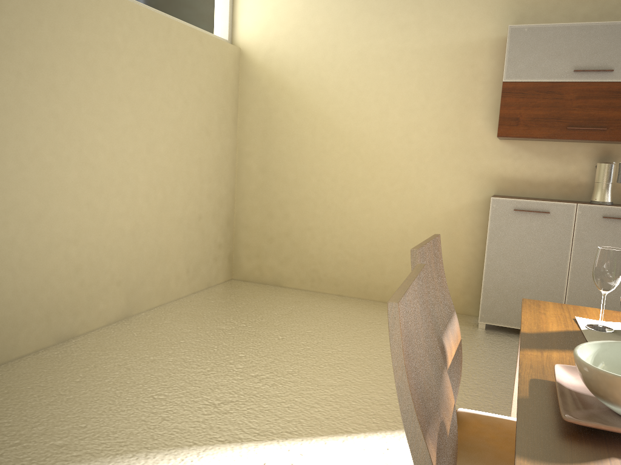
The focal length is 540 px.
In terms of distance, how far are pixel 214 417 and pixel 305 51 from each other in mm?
3359

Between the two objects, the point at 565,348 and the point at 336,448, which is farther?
the point at 336,448

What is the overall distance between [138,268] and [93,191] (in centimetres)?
74

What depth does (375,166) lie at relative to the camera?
464cm

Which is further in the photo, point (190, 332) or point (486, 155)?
point (486, 155)

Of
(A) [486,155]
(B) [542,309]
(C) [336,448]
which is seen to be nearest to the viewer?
(B) [542,309]

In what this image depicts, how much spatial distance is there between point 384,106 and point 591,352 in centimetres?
372

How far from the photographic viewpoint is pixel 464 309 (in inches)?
177

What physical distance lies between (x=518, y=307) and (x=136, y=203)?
9.56 feet

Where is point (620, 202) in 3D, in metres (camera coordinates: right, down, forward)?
(2.29, -0.22, 3.98)

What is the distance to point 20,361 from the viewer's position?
3.03 meters

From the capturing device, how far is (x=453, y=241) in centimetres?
446

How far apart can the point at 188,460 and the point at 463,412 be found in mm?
1139

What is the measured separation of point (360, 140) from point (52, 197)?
8.29ft

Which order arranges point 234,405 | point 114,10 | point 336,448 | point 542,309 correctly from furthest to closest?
point 114,10
point 234,405
point 336,448
point 542,309

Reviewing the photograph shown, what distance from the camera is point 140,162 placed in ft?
12.7

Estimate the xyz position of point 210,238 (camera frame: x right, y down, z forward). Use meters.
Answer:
(-0.90, 0.06, 4.84)

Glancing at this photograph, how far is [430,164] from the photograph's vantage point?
4.46 m

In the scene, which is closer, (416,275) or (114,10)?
(416,275)

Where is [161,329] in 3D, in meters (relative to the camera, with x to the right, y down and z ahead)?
(-1.03, 0.67, 3.71)

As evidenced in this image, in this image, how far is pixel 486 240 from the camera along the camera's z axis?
436 cm

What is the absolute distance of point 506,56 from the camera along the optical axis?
3.85 m

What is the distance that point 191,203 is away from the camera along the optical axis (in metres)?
4.51
